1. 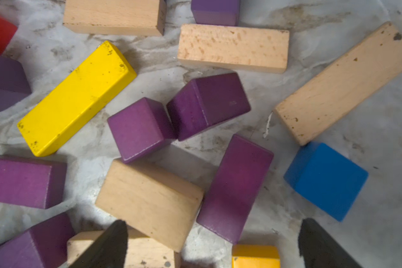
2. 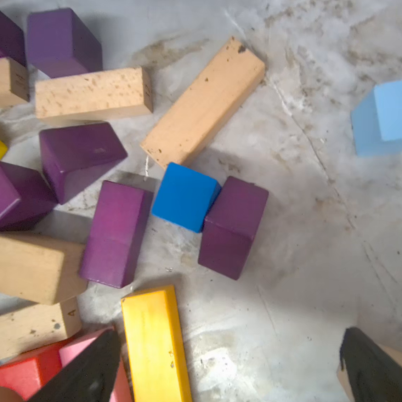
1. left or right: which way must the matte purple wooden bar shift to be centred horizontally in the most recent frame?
Right
